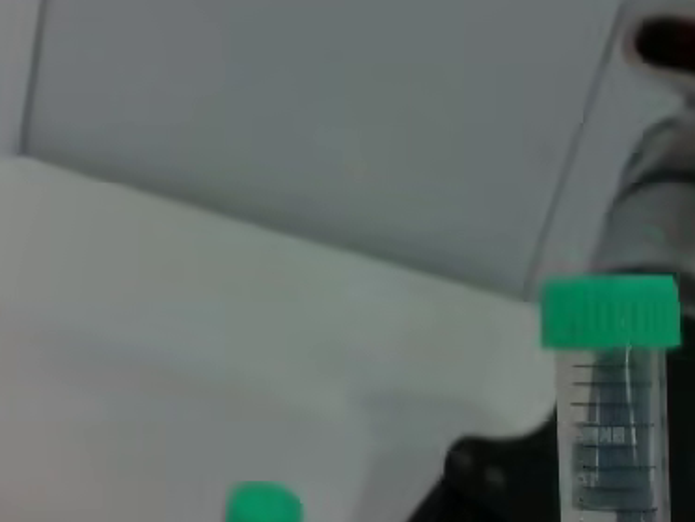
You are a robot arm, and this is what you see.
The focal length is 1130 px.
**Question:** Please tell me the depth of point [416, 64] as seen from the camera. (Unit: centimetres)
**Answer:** 73.6 centimetres, roughly.

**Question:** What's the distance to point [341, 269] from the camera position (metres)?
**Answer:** 0.753 metres or so.

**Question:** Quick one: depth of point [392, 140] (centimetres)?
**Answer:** It's roughly 75.7 centimetres from the lens.

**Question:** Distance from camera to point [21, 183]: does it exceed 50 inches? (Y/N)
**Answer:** N

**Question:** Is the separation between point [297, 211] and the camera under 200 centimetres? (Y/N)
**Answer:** Y

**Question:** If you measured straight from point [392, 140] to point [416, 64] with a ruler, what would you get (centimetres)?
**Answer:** Around 5.3 centimetres.

